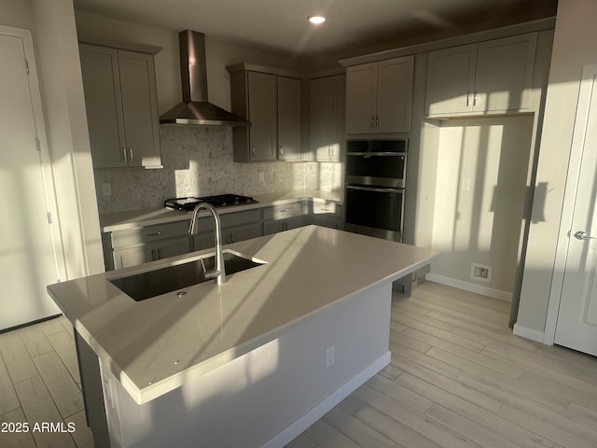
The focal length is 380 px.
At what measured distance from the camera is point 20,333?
319cm

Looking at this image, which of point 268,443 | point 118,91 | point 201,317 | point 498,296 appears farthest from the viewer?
point 498,296

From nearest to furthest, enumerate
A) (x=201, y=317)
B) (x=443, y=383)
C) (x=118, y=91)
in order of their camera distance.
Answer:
(x=201, y=317), (x=443, y=383), (x=118, y=91)

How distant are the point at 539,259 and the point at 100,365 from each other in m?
3.02

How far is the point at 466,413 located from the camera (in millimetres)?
2225

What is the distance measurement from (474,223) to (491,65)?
1.57 meters

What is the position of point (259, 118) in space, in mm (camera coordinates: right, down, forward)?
(-444, -1214, 4340)

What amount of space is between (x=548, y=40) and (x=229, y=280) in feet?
9.64

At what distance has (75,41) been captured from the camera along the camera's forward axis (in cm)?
263

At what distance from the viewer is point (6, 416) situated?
87.0 inches

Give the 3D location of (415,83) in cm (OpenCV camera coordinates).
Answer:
(112, -134, 362)

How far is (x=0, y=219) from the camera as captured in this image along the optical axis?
3066 mm

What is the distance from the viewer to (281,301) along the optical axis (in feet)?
5.08

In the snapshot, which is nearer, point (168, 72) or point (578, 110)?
point (578, 110)

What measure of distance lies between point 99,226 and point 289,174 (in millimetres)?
2744

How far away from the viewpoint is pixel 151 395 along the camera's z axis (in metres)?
1.02

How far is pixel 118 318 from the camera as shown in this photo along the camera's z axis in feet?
4.61

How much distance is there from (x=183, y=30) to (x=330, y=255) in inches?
116

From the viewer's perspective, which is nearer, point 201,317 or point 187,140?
point 201,317

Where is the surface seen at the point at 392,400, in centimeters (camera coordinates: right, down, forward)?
(58, 108, 232)

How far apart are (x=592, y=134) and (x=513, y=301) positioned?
1.40 meters

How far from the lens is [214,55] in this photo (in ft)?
13.6

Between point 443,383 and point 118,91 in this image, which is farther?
point 118,91
